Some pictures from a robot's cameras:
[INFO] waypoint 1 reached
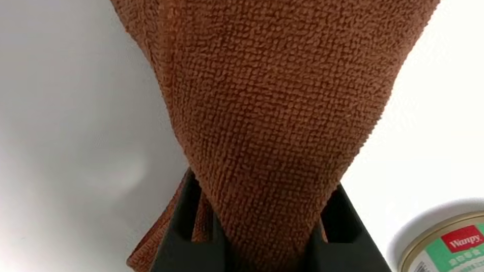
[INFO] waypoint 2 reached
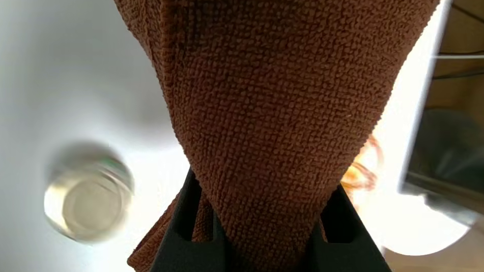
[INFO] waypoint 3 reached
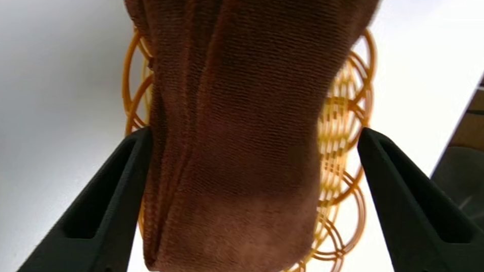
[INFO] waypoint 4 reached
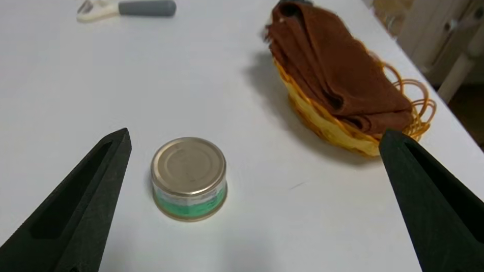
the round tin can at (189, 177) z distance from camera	254 mm
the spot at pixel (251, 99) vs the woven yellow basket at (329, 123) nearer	the woven yellow basket at (329, 123)
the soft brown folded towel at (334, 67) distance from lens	308 mm
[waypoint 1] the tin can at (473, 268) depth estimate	143 mm
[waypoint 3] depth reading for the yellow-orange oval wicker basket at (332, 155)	196 mm
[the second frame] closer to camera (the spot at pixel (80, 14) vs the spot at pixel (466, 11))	the spot at pixel (80, 14)
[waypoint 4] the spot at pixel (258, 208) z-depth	282 mm
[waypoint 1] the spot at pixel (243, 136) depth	73 mm
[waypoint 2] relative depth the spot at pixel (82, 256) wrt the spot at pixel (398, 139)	-84 mm
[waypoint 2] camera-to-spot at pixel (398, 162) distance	367 mm
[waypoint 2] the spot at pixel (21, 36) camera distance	247 mm
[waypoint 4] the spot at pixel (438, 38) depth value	1305 mm
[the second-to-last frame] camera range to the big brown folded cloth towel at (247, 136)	127 mm
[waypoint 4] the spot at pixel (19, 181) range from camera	283 mm
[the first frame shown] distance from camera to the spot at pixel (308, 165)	74 mm
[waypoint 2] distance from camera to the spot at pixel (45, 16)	250 mm
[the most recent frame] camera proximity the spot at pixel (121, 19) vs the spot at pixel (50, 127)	the spot at pixel (50, 127)
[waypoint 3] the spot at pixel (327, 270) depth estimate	257 mm
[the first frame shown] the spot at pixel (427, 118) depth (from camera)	133 mm
